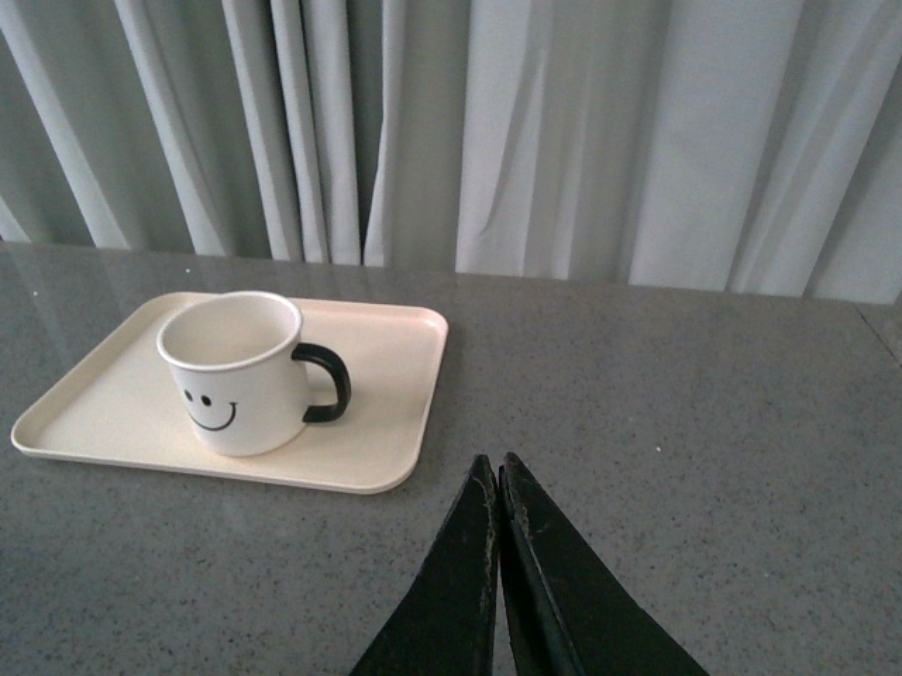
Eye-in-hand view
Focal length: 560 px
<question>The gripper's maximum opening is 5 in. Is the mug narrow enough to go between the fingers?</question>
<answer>yes</answer>
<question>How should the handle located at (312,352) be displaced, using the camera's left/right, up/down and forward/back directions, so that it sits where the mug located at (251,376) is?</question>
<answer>left: 1.3 in / down: 0.6 in / back: 0.9 in</answer>
